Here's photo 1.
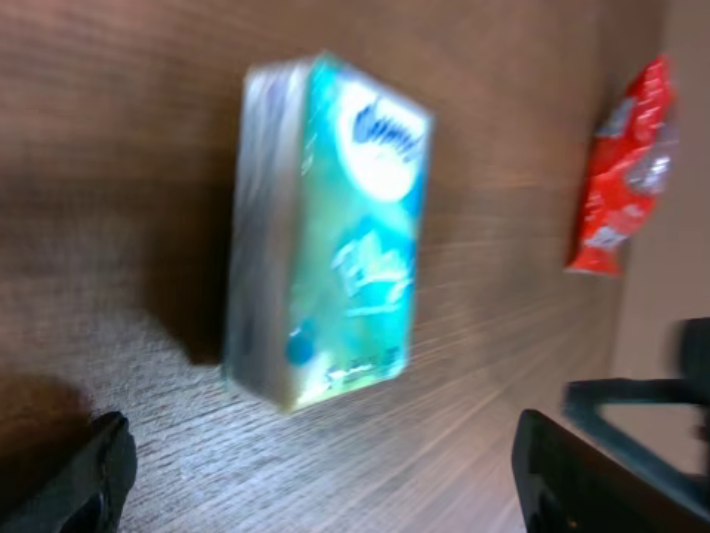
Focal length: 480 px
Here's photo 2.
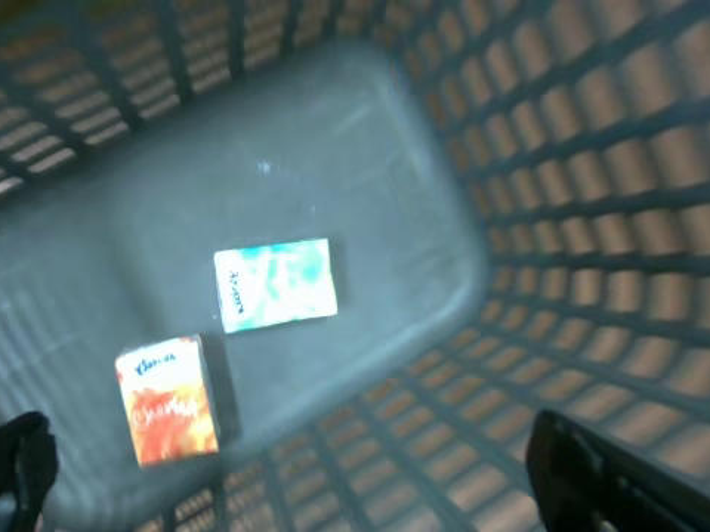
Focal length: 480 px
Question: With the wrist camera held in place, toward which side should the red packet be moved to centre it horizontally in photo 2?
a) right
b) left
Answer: a) right

